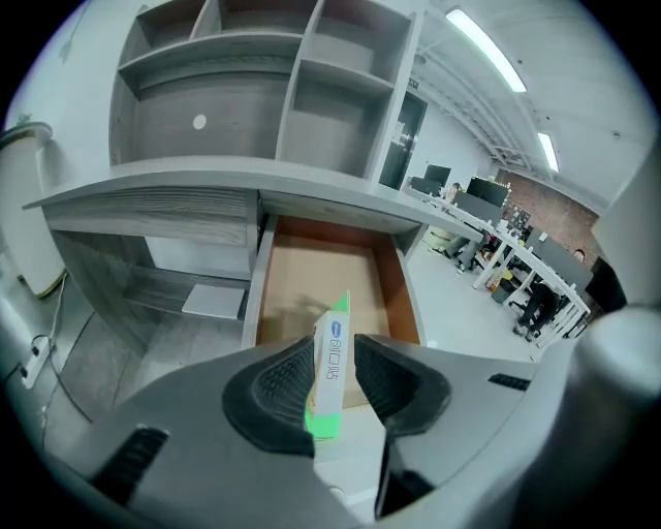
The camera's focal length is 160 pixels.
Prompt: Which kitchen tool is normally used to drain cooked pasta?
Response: A colander

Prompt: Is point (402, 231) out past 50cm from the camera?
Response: No

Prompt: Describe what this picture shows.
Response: A gripper's black fingers hold an item in front of a desk with shelves and furniture, in an office where people sit at workstations in the background.

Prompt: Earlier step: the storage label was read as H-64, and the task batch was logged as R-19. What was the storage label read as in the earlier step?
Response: The storage label was read as H-64.

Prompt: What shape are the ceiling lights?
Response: They are long, narrow strips.

